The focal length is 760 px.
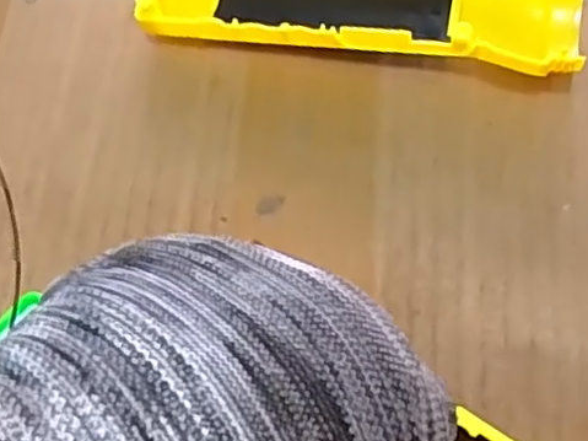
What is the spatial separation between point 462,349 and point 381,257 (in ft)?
0.133

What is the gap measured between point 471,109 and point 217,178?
0.315ft

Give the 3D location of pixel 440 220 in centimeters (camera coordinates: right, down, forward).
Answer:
(5.1, 0.0, 26.1)

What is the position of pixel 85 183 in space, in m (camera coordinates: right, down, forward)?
(-0.076, -0.014, 0.283)

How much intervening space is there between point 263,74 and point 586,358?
0.153 metres

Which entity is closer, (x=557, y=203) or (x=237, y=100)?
(x=557, y=203)

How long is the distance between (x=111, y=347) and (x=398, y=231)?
0.140m

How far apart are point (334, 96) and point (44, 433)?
7.17 inches

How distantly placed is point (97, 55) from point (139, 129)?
0.132 ft

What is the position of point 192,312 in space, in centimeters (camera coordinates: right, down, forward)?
(-1.9, 1.7, 14.3)

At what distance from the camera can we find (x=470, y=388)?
9.40 inches

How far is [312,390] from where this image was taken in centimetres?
13.4

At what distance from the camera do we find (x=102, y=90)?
0.298 meters

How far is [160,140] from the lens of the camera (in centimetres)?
28.5

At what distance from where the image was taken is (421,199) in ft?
0.869

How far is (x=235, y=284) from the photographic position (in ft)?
0.485

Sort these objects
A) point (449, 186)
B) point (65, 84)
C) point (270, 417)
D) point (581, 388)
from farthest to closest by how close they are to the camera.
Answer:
point (65, 84) > point (449, 186) > point (581, 388) > point (270, 417)

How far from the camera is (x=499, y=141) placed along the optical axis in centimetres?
26.9

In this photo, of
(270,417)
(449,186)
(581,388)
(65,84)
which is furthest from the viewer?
(65,84)

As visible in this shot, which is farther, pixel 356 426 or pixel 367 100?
pixel 367 100

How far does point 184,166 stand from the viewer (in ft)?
0.918

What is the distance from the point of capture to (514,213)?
0.259 meters

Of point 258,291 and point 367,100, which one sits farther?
point 367,100
